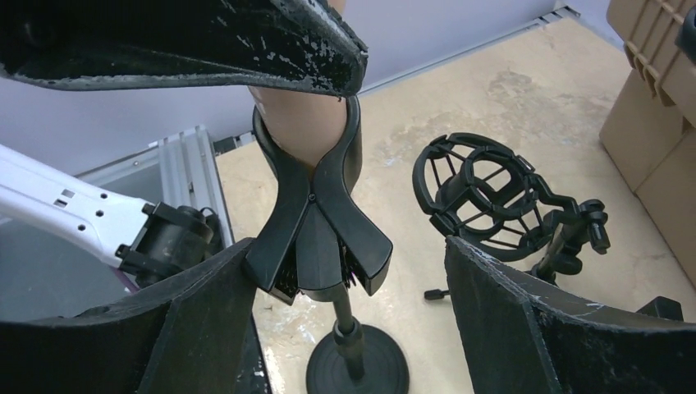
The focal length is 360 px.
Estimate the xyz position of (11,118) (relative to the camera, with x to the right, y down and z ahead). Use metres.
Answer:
(-0.491, -0.119, 0.504)

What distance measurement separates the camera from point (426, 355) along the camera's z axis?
1.282 feet

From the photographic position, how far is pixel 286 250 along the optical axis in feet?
0.408

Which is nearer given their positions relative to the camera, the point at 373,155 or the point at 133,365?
the point at 133,365

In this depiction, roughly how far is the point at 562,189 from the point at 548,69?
0.246 m

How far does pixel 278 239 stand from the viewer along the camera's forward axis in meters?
0.126

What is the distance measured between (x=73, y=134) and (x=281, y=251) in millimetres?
612

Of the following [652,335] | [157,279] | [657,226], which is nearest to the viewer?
[652,335]

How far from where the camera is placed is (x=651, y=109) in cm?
38.8

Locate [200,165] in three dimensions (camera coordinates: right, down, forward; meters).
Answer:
(-0.255, -0.061, 0.589)

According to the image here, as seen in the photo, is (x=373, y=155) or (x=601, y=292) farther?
(x=373, y=155)

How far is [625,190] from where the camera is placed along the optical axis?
0.459m

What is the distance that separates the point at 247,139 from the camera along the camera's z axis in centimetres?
63.5

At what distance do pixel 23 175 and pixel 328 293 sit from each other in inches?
13.18

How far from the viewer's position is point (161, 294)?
8.8 centimetres

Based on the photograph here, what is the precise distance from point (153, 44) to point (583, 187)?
52.5 centimetres

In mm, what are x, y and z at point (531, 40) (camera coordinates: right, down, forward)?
(323, -294, 644)

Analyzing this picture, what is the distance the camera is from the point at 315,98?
117 millimetres

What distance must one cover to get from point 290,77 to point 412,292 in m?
0.384

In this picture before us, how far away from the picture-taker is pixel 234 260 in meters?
0.118

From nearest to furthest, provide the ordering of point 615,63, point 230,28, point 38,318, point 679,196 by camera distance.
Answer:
point 230,28 < point 679,196 < point 38,318 < point 615,63

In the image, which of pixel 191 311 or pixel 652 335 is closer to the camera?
pixel 652 335
